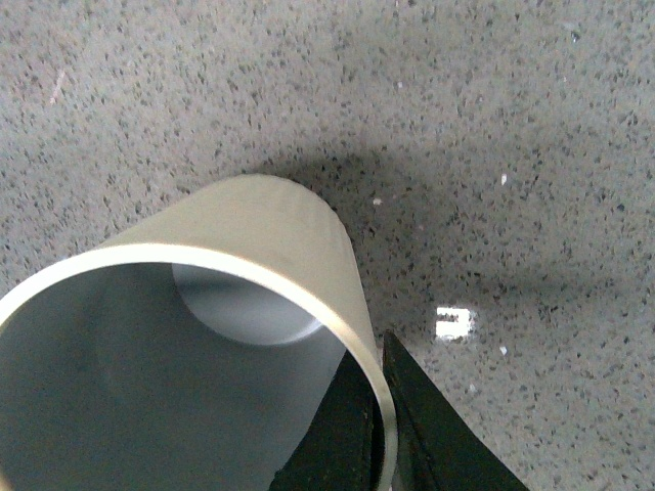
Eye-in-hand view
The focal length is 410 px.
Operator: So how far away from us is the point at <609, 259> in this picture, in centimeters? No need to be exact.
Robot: The depth is 16 cm.
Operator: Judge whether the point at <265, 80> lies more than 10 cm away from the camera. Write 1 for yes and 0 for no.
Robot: 1
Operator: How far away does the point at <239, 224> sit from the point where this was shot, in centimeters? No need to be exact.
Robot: It's about 8 cm away.
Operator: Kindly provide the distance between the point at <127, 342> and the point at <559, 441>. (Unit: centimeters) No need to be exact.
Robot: roughly 17 cm
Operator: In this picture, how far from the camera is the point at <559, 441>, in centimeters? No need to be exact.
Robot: 17 cm or so.
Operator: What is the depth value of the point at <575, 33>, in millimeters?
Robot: I'd estimate 151 mm.
